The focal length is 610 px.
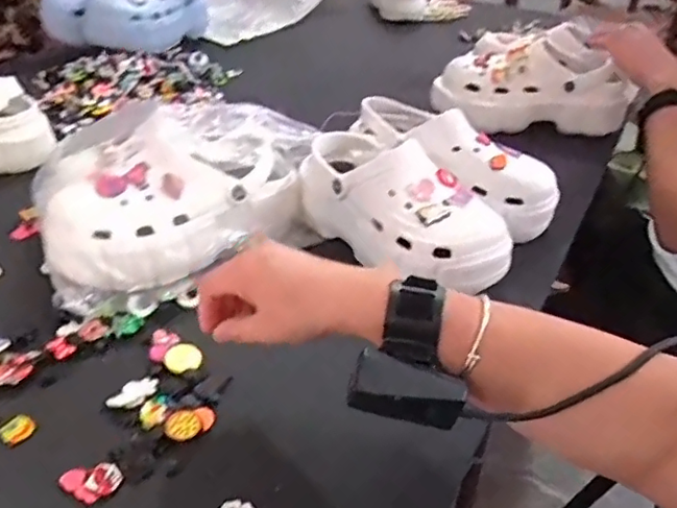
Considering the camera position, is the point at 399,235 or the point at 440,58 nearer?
the point at 399,235

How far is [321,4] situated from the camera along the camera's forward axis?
1284 millimetres

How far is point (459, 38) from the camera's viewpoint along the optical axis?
1182mm

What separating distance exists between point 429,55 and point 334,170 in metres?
0.705

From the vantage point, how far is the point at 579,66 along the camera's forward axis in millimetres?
871

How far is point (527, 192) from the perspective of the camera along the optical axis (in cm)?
62.3

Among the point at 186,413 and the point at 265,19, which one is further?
the point at 265,19

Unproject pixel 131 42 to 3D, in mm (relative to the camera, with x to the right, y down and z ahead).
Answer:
(-329, -338, 997)

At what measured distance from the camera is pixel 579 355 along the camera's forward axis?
38.5 centimetres

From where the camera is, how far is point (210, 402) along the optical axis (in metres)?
0.497

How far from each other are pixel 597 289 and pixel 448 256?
0.533m

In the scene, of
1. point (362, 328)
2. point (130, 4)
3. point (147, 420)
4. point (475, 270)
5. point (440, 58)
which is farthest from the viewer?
point (440, 58)

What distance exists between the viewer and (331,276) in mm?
407

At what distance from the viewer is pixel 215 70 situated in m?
1.035

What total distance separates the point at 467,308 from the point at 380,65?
97.9cm

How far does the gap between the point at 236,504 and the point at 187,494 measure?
0.041 metres

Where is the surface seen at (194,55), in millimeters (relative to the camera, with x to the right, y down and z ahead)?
(-239, -331, 1038)

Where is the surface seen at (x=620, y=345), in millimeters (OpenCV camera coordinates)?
(179, 58, 379)

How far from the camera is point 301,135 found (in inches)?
27.89

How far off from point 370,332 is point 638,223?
0.664 m

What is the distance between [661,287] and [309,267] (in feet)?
2.266

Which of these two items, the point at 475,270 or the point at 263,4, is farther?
the point at 263,4

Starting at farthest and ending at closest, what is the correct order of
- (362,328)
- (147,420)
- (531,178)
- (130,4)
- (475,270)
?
1. (130,4)
2. (531,178)
3. (475,270)
4. (147,420)
5. (362,328)
